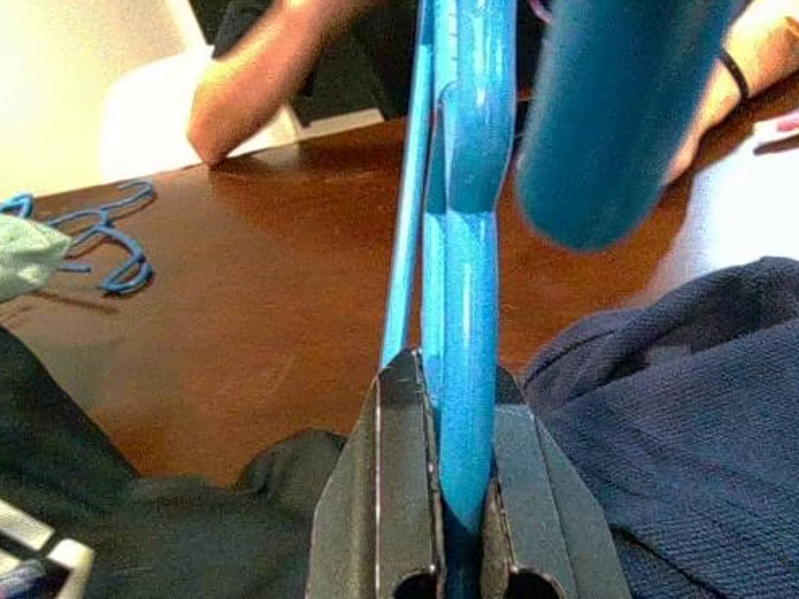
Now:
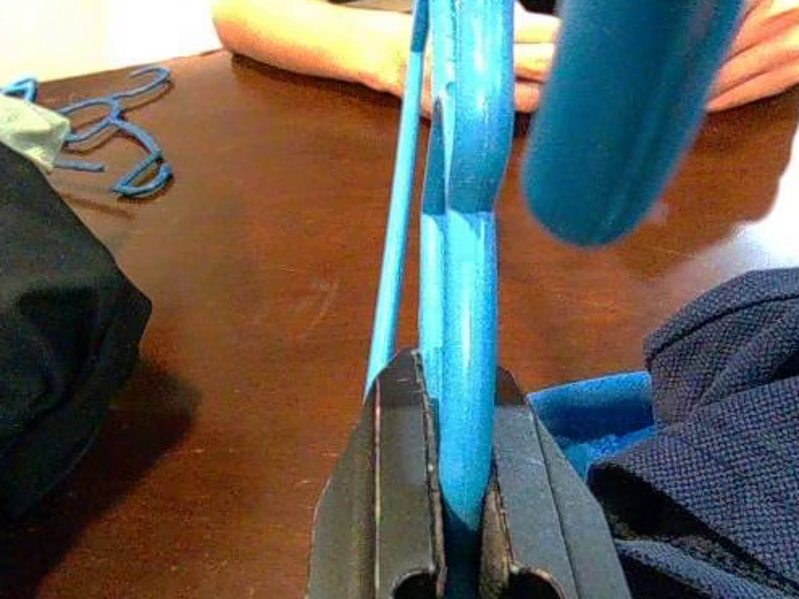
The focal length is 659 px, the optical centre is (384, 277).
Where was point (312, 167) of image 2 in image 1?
[276, 260]
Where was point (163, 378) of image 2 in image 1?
[136, 446]
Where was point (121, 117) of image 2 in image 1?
[109, 224]
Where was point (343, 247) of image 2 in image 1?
[299, 326]
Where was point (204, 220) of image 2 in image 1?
[178, 309]
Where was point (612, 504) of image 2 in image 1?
hidden
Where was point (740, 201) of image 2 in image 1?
[635, 270]
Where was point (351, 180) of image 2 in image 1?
[309, 269]
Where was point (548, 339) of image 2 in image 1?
hidden
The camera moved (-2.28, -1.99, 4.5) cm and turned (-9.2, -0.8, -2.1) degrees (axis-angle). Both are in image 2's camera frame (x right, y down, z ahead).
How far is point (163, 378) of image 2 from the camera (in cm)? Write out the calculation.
Same point in image 1: (136, 446)
Lens distortion: small
With the camera's turn undone = (136, 446) rotated by (9.2, 0.8, 2.1) degrees = (149, 328)
Parallax in y = 328 − 378 = -50 px
Pixels from centre = 328 − 277 = 51 px
Depth = (focal length × move down − pixels from centre × move ahead) ÷ parallax = (659 × (-1.99) − 51 × 4.5) ÷ (-50) = (-1311.41 − 229.5) ÷ (-50) = -1540.91 ÷ (-50) = 30.8 cm
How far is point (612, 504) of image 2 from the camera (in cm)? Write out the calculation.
Same point in image 1: hidden, so can't triangulate
Depth by eye ≈ 12.2 cm
